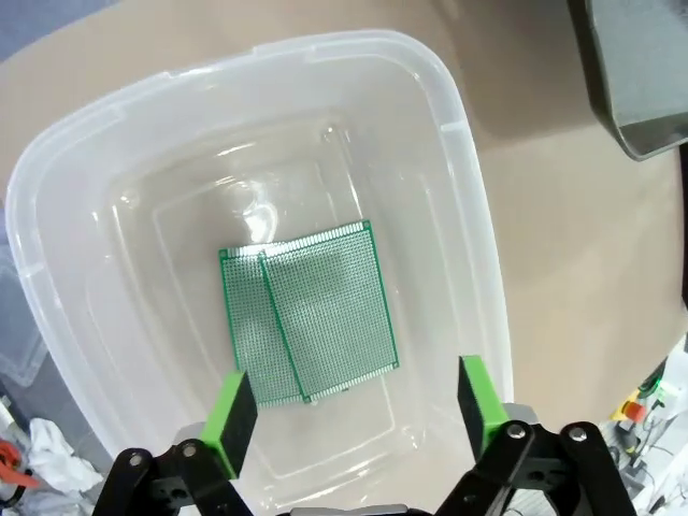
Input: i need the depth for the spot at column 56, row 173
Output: approx. 13.6 cm
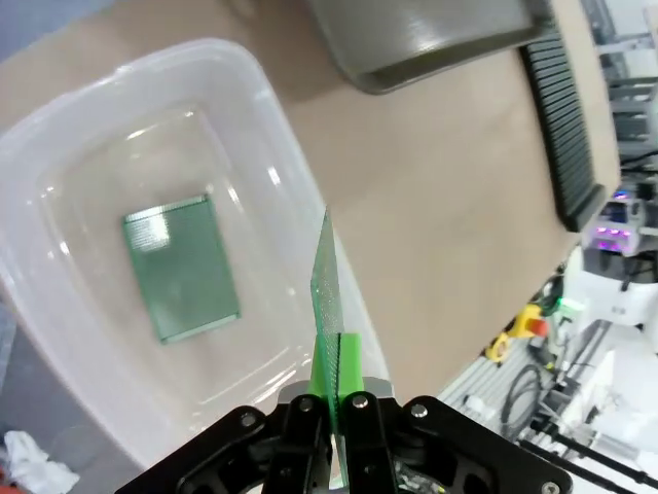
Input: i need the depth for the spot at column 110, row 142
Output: approx. 25.9 cm
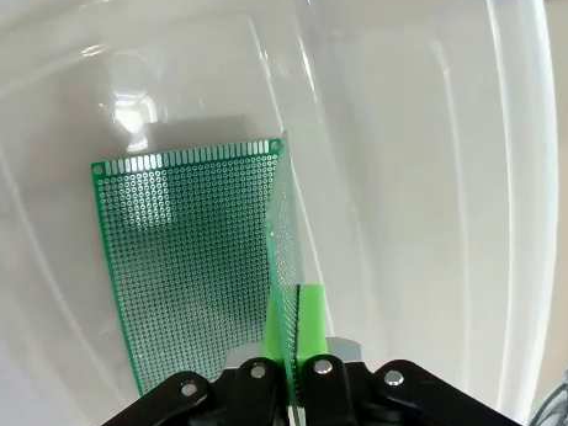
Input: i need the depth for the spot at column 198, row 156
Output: approx. 17.9 cm
